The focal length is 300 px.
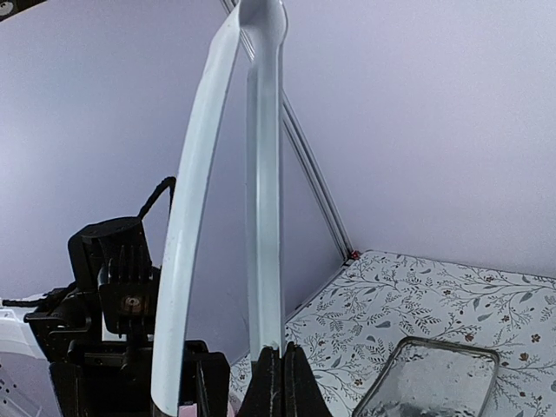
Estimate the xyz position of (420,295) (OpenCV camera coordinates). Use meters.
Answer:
(0.289, 0.182, 0.540)

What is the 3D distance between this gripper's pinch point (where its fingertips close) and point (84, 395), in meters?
0.135

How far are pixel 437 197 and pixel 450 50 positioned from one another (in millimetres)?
288

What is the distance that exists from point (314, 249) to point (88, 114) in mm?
651

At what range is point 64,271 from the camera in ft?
1.539

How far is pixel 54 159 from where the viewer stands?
456 millimetres

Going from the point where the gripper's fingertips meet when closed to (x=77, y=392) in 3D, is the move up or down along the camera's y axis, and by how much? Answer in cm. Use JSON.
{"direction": "down", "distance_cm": 5.5}

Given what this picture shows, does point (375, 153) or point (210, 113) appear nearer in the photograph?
point (210, 113)

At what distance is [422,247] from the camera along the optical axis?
63.4 centimetres

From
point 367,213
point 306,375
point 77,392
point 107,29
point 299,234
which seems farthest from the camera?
point 299,234

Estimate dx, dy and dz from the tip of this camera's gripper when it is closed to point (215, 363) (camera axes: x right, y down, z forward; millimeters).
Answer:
(-43, 49, 77)

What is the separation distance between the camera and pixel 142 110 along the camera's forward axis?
0.551 m

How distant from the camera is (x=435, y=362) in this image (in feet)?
1.257

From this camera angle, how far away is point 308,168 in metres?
0.777

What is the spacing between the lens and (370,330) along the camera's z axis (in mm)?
526

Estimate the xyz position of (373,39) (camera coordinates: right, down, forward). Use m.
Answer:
(0.171, -0.302, 0.460)

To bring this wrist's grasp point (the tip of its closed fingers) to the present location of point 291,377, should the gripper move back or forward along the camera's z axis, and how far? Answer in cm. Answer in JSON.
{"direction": "back", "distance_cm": 2.1}

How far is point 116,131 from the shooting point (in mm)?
524

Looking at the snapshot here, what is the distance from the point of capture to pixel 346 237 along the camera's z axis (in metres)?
0.840

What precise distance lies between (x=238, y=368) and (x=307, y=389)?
607 mm

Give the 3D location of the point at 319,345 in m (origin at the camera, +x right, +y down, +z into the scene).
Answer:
(0.082, 0.282, 0.554)

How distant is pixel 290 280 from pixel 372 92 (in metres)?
0.499

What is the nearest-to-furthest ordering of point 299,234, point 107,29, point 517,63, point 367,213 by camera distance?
point 517,63 < point 107,29 < point 367,213 < point 299,234

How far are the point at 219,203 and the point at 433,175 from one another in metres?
0.458

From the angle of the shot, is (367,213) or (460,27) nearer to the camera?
(460,27)

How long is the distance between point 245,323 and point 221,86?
0.694 metres

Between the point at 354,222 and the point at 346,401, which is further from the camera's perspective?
the point at 354,222
